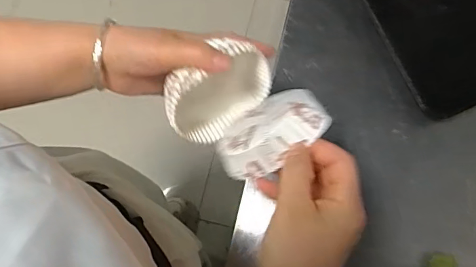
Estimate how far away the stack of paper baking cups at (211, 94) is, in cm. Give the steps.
Edges: (173, 129), (259, 50)
Real span: about 11.2 cm
Span in pixels = sqrt((259 - 173)^2 + (129 - 50)^2) = 117 px
Focal length: about 430 px
Distance = focal length * real span / span in pixels = 430 * 11.2 / 117 = 41.2 cm
